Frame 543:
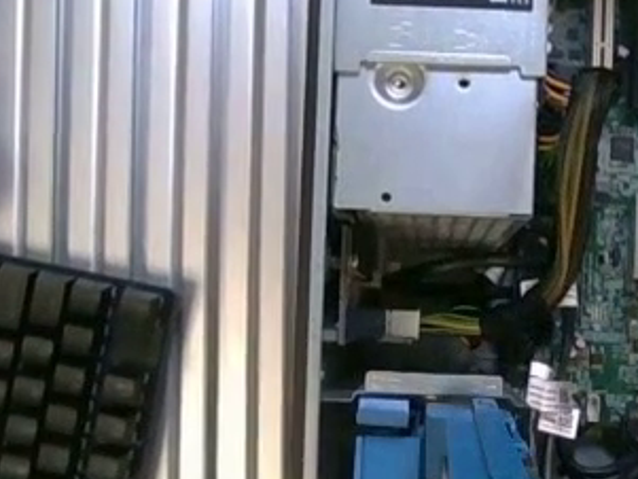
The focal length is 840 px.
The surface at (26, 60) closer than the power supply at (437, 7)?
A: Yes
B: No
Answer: B
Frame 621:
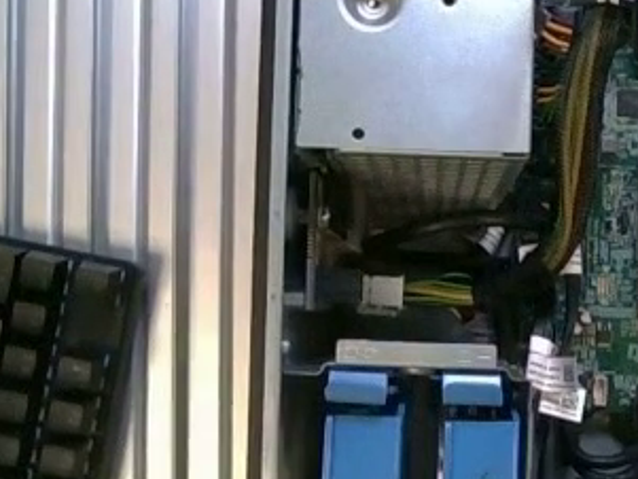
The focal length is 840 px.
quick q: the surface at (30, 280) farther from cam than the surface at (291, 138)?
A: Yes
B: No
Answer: A
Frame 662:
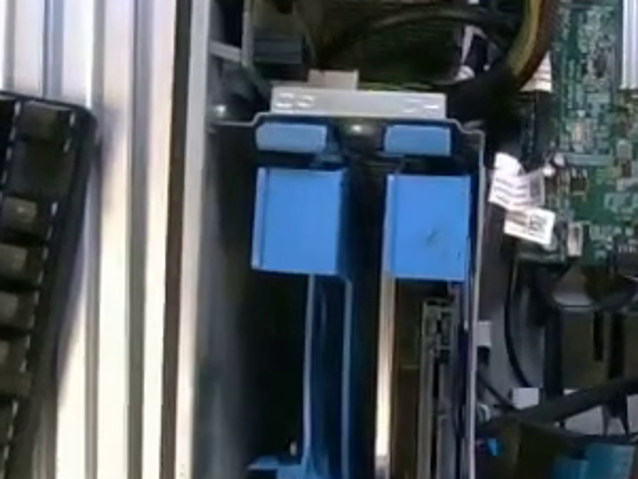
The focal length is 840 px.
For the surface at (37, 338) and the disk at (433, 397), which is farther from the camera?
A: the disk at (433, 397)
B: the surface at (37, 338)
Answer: B
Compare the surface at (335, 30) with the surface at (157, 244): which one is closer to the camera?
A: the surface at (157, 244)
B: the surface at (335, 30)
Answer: B
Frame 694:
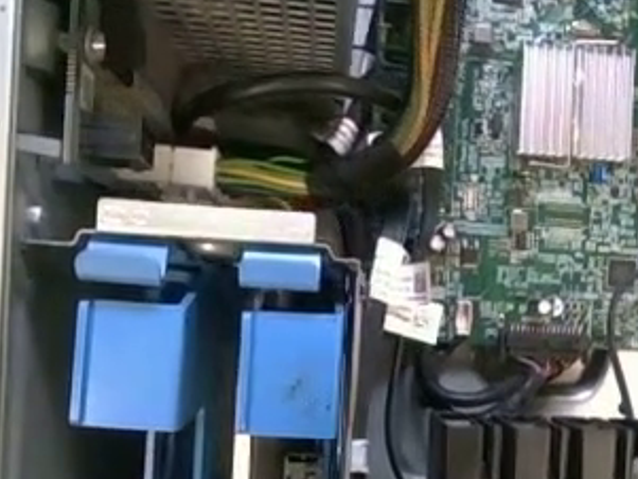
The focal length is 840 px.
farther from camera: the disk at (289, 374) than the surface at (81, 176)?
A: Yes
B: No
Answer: B
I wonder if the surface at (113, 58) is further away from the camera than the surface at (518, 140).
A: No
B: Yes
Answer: A
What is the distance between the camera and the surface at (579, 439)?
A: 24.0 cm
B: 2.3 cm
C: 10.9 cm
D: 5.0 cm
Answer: A
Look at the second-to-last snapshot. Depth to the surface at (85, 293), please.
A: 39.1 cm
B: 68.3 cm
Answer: A
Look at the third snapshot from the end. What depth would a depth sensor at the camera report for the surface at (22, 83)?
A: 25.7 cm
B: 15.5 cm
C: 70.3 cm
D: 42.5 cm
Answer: D
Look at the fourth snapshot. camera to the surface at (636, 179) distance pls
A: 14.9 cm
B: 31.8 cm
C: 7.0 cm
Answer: B
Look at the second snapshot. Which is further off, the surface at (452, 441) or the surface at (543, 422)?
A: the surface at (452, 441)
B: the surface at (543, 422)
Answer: B
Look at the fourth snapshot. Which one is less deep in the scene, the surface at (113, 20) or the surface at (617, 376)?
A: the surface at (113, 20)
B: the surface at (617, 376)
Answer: A
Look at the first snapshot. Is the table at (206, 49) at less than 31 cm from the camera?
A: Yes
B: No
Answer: B
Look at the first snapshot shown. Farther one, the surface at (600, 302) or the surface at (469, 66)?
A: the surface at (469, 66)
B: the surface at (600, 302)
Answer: B
